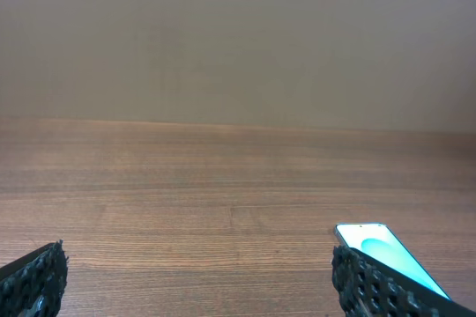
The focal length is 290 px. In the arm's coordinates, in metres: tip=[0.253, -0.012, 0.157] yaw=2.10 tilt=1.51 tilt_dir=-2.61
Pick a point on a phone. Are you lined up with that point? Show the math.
Phone: at (370, 238)
Going straight down, the gripper lands: below the image
Error right in the image ≈ 0.211 m
Error up in the image ≈ 0.187 m
Image right, in the arm's axes = (cos(yaw), sin(yaw)) = (cos(2.10), sin(2.10)) = (-0.505, 0.863)
Image up, in the arm's axes = (-sin(yaw), cos(yaw)) = (-0.863, -0.505)
Move = error right · image right + error up · image up = 0.211 · (-0.505, 0.863) + 0.187 · (-0.863, -0.505) = (-0.268, 0.088) m
New position = tip + move = (0.253, -0.012) + (-0.268, 0.088) = (-0.015, 0.076) m
Distance to move = √((-0.268)² + 0.088²) = 0.282 m
Lined up (within 0.02 m)? 0.282 ≥ 0.02, so no
